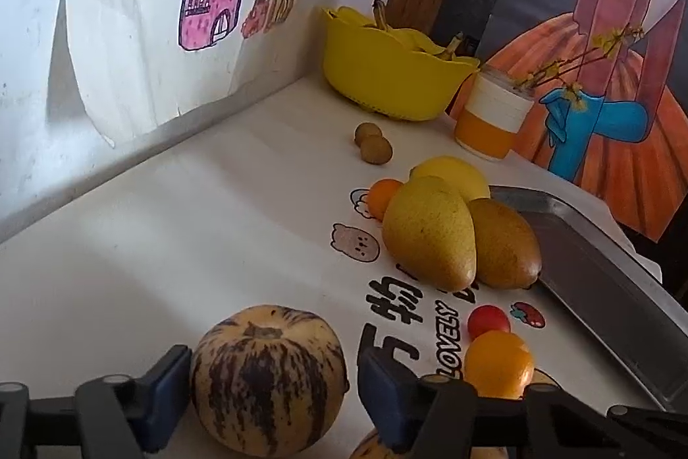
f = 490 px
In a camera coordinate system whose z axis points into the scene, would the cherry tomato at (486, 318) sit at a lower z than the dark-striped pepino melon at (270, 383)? no
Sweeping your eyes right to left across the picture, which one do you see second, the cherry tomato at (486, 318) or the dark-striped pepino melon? the dark-striped pepino melon
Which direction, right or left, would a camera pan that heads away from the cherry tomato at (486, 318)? left
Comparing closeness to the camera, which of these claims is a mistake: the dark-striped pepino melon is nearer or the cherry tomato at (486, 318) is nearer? the cherry tomato is nearer
